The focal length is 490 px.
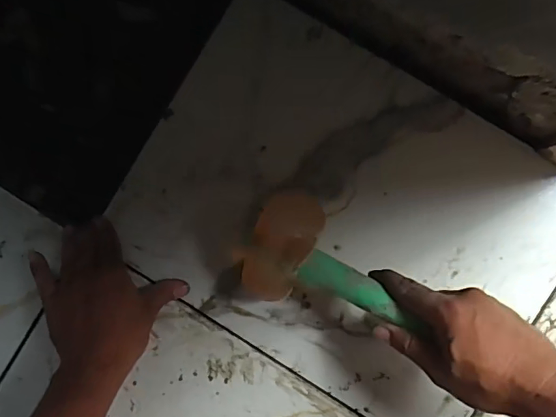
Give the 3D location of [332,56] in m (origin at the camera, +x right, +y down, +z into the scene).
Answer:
(0.051, -0.145, 0.471)

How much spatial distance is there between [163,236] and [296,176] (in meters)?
0.14

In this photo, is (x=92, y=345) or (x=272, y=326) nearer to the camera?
(x=92, y=345)

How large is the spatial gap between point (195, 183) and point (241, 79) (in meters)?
0.11

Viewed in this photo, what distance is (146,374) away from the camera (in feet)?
1.52

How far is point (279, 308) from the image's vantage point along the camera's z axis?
1.524 ft

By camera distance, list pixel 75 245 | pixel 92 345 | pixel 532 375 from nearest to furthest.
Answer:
pixel 532 375
pixel 92 345
pixel 75 245

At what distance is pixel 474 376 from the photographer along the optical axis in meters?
0.34

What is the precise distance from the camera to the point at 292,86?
1.535ft

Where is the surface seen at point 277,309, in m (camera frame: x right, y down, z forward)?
(-0.001, 0.097, 0.464)

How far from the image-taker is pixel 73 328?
0.38 metres

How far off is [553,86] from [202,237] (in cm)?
31.6

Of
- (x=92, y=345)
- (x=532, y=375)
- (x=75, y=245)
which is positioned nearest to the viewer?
(x=532, y=375)

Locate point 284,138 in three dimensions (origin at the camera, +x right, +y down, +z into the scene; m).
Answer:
(0.006, -0.067, 0.468)

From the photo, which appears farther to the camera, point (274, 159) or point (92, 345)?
point (274, 159)

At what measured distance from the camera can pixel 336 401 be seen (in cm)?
46.1

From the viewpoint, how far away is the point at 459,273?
461 mm

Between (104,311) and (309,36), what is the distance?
314 millimetres

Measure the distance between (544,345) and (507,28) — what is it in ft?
0.70

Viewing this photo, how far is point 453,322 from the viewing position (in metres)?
0.35

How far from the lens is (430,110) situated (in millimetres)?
465

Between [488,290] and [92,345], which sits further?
[488,290]

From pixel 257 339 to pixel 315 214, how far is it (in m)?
0.16
